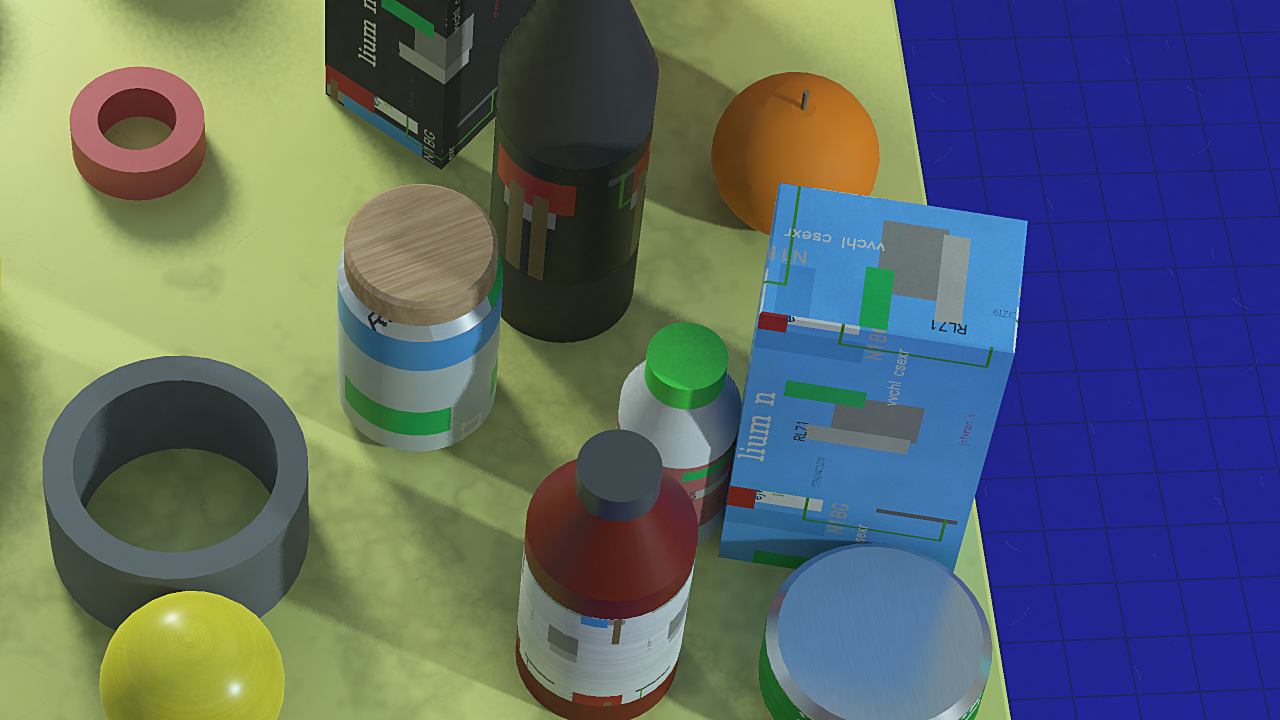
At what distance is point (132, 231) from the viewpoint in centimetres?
143.9

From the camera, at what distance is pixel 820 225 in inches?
49.49

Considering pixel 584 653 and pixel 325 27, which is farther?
pixel 325 27

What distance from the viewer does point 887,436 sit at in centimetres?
128.6

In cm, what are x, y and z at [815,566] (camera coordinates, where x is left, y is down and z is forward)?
(-6.6, 7.7, 133.1)

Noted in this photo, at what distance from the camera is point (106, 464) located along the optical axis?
4.479 feet

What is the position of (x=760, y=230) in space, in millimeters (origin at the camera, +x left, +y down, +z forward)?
(-49, -53, 1441)

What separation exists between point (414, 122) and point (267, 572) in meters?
0.226

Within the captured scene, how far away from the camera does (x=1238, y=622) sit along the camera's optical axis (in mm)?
2230

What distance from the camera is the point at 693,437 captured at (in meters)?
1.310

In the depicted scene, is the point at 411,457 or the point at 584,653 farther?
the point at 411,457

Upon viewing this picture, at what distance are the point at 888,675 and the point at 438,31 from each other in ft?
1.023

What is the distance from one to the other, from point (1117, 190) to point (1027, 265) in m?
0.093

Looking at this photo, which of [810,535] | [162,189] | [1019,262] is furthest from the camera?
[162,189]

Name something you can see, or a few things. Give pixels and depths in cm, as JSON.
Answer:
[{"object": "jar", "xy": [418, 317], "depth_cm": 131.1}]

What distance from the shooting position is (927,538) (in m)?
1.339

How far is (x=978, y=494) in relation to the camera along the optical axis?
2.270 meters

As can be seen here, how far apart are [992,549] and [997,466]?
63 mm
